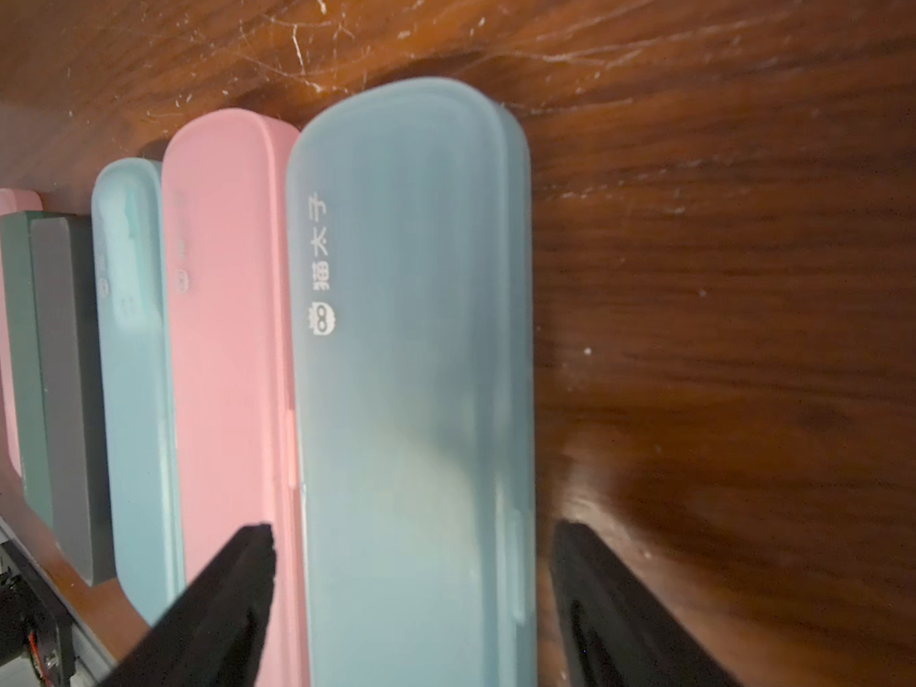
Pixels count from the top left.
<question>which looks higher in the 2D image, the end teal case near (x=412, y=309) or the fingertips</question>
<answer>the end teal case near (x=412, y=309)</answer>
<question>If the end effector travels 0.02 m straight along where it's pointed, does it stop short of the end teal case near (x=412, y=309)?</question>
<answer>yep</answer>
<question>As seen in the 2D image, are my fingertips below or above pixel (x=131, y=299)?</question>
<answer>below</answer>
